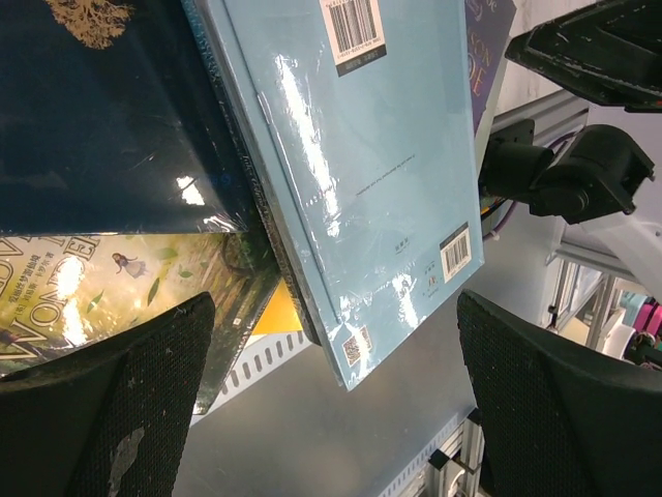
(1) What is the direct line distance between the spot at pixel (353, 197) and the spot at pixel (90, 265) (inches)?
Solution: 5.2 inches
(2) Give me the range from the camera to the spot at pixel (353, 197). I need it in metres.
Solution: 0.197 metres
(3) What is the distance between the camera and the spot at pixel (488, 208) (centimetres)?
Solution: 50.4 centimetres
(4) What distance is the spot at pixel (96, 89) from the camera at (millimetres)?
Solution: 158 millimetres
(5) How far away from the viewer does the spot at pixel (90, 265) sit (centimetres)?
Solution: 19.5 centimetres
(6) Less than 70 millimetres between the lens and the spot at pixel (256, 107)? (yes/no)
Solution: no
